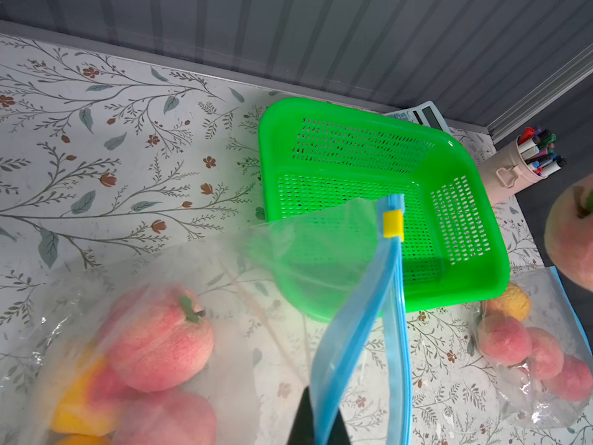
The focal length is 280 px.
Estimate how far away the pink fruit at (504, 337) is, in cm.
42.0
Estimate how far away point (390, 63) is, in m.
0.523
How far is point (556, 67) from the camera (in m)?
0.626
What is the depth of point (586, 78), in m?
0.622
